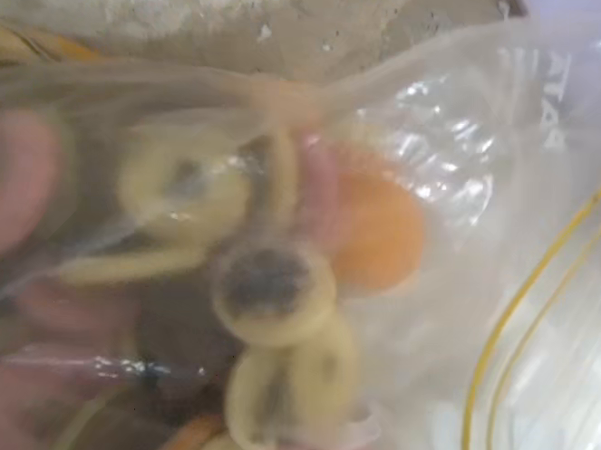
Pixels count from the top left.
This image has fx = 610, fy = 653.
Operator: distance from camera to the spot at 227,18?
Robot: 19.9 cm
Operator: I want to know how far the spot at 86,8 is from the camera.
Robot: 20.4 cm
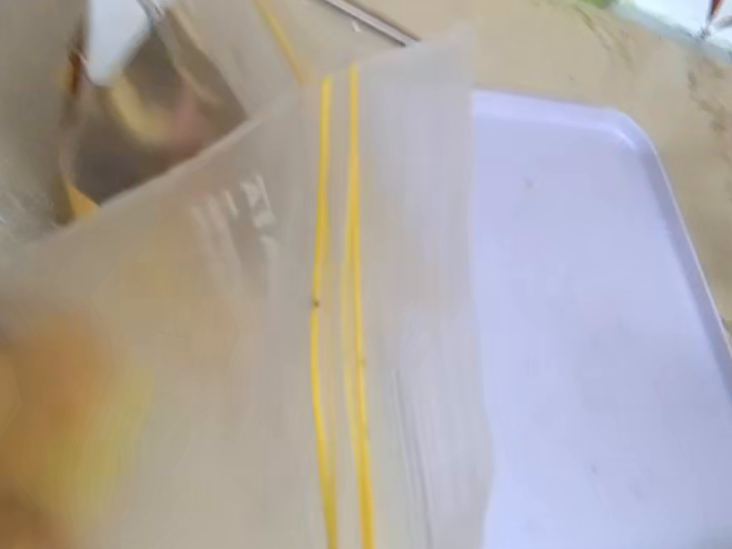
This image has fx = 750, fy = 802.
Operator: distance from camera to the spot at 565,176?
Robot: 49.2 cm
Operator: I want to know how far the spot at 6,115 is from the camera.
Robot: 32.5 cm
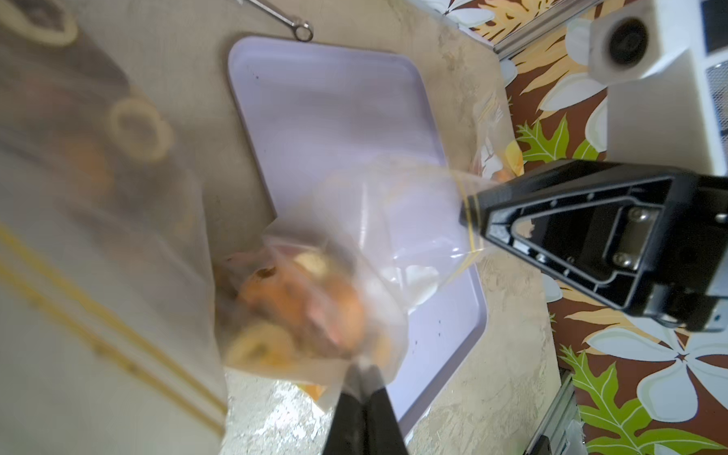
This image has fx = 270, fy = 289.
Operator: distance from camera to the lavender tray at 311,113?
Robot: 27.0 cm
Operator: I want to know how far the spot at 154,25 is from the camera.
Robot: 19.7 cm
